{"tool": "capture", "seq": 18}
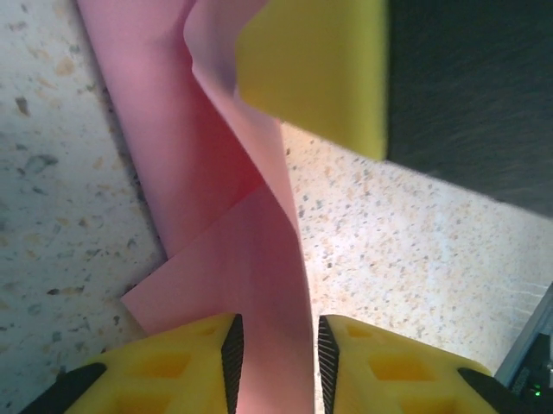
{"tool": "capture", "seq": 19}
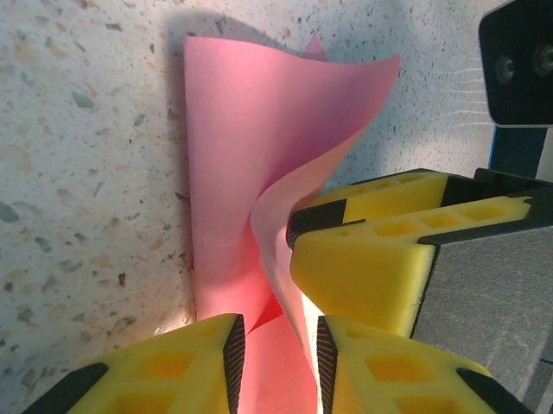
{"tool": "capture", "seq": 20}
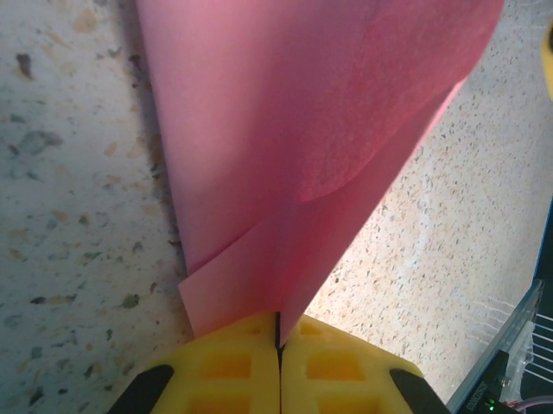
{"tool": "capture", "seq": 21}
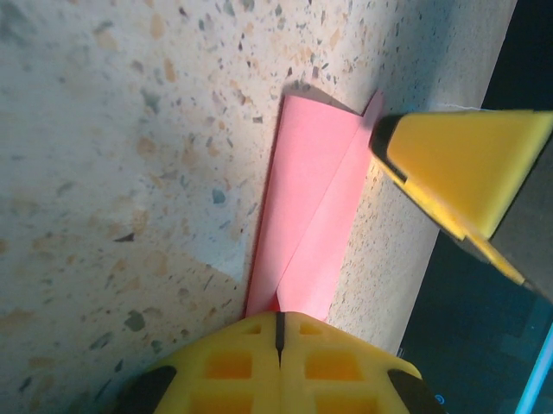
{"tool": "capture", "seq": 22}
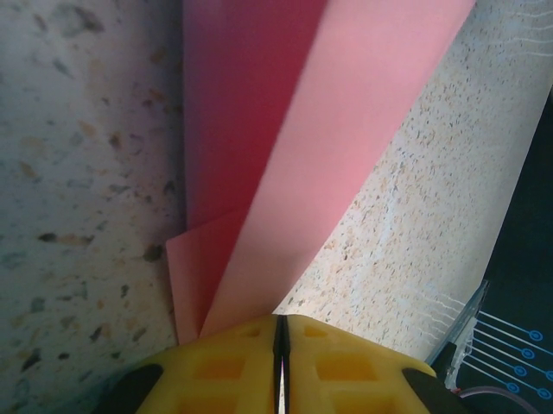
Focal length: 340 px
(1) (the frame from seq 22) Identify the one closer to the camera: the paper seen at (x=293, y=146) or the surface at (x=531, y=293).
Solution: the paper seen at (x=293, y=146)
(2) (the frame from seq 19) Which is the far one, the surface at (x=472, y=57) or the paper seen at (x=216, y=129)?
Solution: the surface at (x=472, y=57)
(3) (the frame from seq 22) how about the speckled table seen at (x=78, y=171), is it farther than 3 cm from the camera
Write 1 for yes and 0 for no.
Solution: 1
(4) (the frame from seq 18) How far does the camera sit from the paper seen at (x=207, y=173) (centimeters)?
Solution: 9.7 cm
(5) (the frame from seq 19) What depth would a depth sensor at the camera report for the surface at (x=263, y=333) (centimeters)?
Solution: 12.6 cm
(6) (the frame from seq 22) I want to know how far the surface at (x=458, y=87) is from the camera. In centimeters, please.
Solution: 15.8 cm
